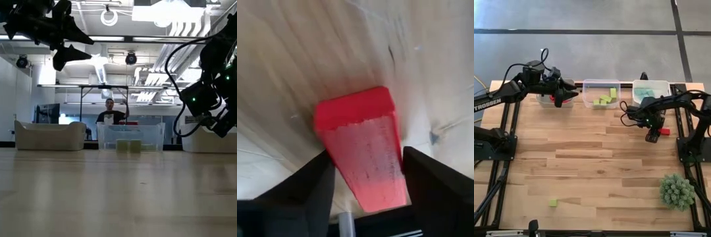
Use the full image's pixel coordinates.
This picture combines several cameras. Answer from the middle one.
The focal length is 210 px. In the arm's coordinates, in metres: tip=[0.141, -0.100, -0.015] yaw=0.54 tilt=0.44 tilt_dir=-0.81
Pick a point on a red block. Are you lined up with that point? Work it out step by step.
Red block: pixel (360, 132)
Spot straight below the gripper: (371, 154)
Gap right in the picture ~ -0.008 m
Gap up in the picture ~ 0.031 m
Picture right, in the arm's axes = (cos(yaw), sin(yaw)) = (cos(0.54), sin(0.54)) = (0.858, 0.514)
Picture up, in the arm's axes = (-sin(yaw), cos(yaw)) = (-0.514, 0.858)
Move = gap right * picture right + gap up * picture up = -0.008 * (0.858, 0.514) + 0.031 * (-0.514, 0.858) = (-0.023, 0.022) m
Goal = tip + move = (0.141, -0.100) + (-0.023, 0.022) = (0.118, -0.078) m
Length of the move = sqrt((-0.023)**2 + 0.022**2) = 0.032 m
Lined up (within 0.02 m)? 0.032 >= 0.02, so no
